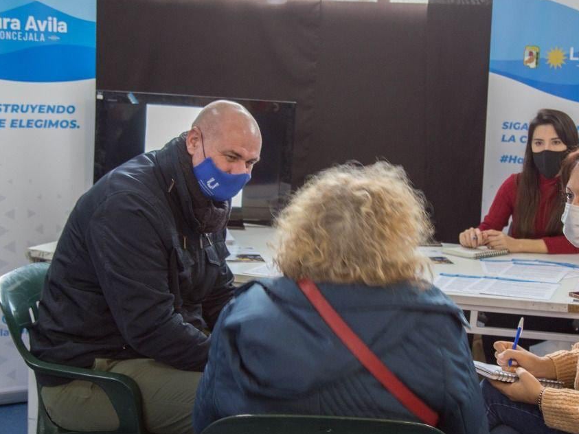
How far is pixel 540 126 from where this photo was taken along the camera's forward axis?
3.38 m

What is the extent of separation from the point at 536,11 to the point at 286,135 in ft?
5.07

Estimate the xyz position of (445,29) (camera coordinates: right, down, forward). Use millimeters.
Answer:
(875, -1054, 4244)

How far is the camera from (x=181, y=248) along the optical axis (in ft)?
7.14

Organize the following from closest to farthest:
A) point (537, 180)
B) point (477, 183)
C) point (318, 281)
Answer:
point (318, 281)
point (537, 180)
point (477, 183)

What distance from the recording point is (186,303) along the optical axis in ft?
7.63

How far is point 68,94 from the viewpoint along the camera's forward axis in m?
3.54

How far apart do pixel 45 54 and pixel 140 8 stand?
106 cm

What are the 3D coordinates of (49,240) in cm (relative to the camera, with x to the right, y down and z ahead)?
(-113, 11, 359)

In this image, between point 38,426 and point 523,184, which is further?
point 523,184

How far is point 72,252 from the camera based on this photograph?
2.09 metres

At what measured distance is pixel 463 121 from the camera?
4.30 m

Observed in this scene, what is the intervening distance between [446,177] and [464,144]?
21 centimetres

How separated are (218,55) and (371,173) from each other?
3.02 metres

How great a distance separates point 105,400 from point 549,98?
2944 millimetres

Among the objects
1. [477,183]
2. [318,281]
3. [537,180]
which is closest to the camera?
[318,281]

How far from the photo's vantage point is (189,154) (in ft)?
7.31

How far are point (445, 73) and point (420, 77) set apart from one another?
14 centimetres

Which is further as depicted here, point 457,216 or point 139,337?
point 457,216

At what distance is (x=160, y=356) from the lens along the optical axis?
6.83ft

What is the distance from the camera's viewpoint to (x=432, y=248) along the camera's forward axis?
3.41 metres

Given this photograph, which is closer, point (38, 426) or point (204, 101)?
point (38, 426)

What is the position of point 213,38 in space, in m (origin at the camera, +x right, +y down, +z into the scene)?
(-0.44, -1.03, 4.39)
